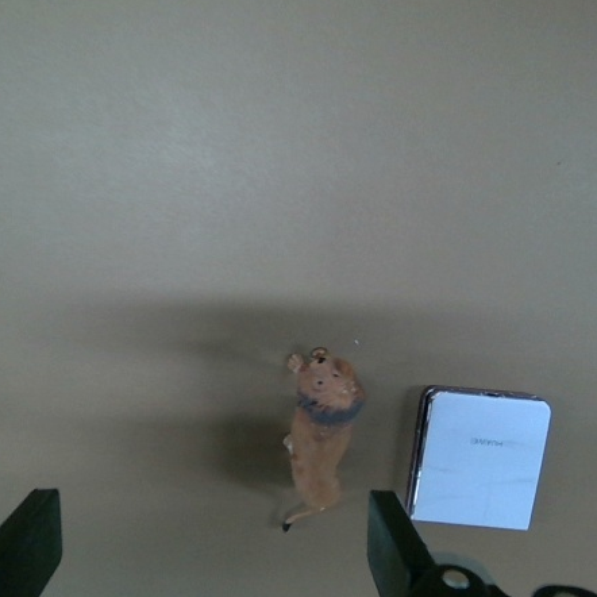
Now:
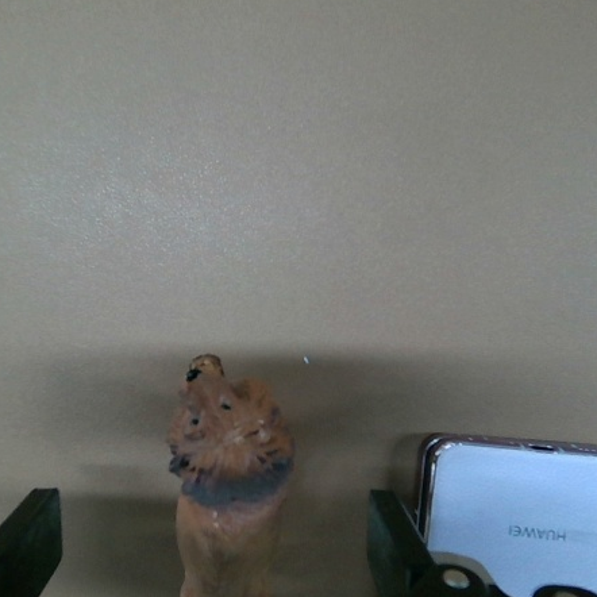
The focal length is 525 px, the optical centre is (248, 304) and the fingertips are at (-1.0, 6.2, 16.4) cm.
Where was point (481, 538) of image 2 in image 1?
[454, 445]
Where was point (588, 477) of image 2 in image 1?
[517, 411]
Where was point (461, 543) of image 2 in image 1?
[443, 449]
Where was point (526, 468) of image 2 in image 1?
[482, 405]
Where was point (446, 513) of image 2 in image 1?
[435, 431]
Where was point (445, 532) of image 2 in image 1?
[434, 443]
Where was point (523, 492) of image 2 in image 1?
[480, 419]
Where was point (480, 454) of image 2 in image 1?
[457, 398]
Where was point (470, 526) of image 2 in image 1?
[449, 438]
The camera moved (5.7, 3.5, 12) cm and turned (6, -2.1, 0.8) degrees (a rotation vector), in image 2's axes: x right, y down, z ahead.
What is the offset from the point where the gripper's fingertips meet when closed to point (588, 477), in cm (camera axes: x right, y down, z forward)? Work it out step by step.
In image 1: (517, 411)
Lens distortion: small
Without the rotation = (517, 411) rotated by (-6, 2.1, -0.8) degrees = (552, 468)
Shift in x = 552 - 588 = -36 px
Pixels from centre = 552 - 248 = 304 px
Depth = (focal length · move right - pixels from centre · move ahead) / shift = (525 · 5.7 - 304 · 12) / (-36) = (2992.5 - 3648) / (-36) = -655.5 / (-36) = 18.2 cm
Right of the camera ≈ 11.9 cm
Down from the camera ≈ 6.1 cm
Offset = (right, down, depth) - fingertips = (11.9, 6.1, 18.2) - (-1.0, 6.2, 16.4) = (12.9, -0.1, 1.8) cm
Between the fingers? no
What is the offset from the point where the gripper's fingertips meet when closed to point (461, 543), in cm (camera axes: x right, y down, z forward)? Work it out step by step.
In image 1: (443, 449)
Lens distortion: small
Without the rotation = (443, 449) rotated by (-6, 2.1, -0.8) degrees = (475, 510)
Shift in y = 510 - 543 = -33 px
Pixels from centre = 510 - 304 = 206 px
Depth = (focal length · move down - pixels from centre · move ahead) / shift = (525 · 3.5 - 206 · 12) / (-33) = (1837.5 - 2472) / (-33) = -634.5 / (-33) = 19.2 cm
Right of the camera = (x - centre x) · depth / focal length = (461 - 248) · 19.2 / 525 = 7.8 cm
Down from the camera = (y - centre y) · depth / focal length = (543 - 304) · 19.2 / 525 = 8.7 cm
Offset = (right, down, depth) - fingertips = (7.8, 8.7, 19.2) - (-1.0, 6.2, 16.4) = (8.8, 2.5, 2.8) cm
Between the fingers? no
